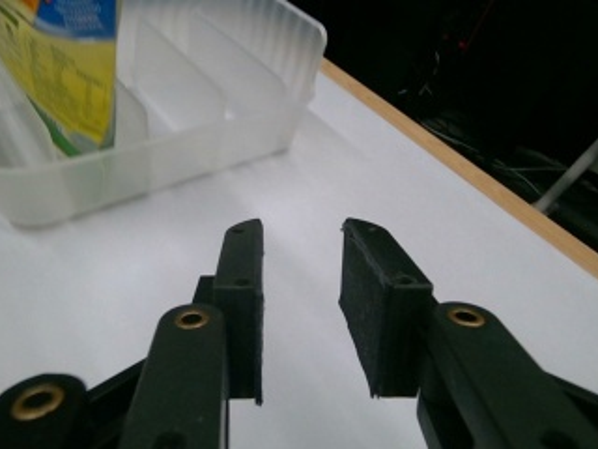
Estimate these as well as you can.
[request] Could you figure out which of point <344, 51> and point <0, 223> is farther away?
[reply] Point <344, 51>
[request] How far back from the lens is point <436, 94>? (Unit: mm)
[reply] Approximately 1862 millimetres
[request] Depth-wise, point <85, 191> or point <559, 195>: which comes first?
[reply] Point <85, 191>
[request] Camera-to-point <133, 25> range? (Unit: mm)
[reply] Approximately 309 millimetres
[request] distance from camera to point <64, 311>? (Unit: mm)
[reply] Approximately 196 millimetres
